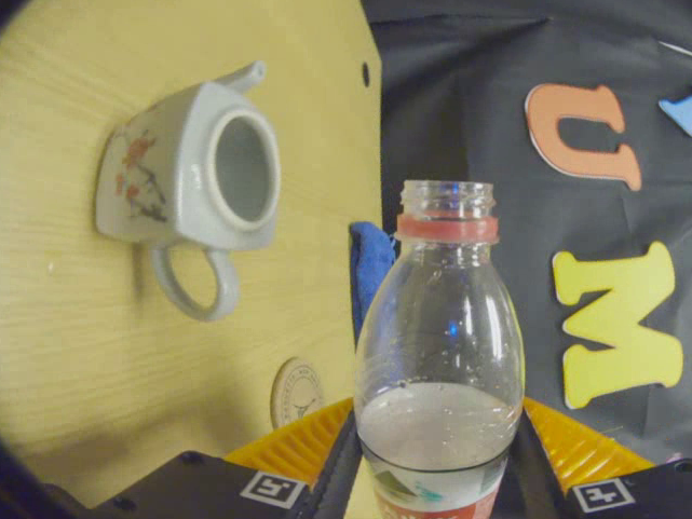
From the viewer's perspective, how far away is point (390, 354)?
107 millimetres

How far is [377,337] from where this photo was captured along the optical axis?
112 millimetres

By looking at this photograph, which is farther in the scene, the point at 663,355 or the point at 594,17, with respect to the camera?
the point at 594,17

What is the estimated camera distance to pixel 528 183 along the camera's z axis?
2.227 ft

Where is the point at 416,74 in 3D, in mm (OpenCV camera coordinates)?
(158, -575, 819)

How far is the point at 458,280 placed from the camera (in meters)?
0.102

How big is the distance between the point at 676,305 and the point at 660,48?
46.72 inches

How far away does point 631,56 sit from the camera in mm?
693

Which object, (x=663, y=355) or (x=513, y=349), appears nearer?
(x=513, y=349)

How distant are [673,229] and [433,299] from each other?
0.881 metres

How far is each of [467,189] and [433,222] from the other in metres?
0.017

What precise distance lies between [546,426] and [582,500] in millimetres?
48

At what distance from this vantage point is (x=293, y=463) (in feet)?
0.305

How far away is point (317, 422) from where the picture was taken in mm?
120

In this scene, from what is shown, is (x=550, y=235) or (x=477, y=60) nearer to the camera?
(x=550, y=235)

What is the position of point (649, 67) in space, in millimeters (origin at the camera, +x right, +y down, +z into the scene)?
(978, -785, 669)

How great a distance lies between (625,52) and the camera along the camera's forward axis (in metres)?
0.701

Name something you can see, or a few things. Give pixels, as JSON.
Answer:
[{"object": "uncapped water bottle", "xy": [438, 359]}]
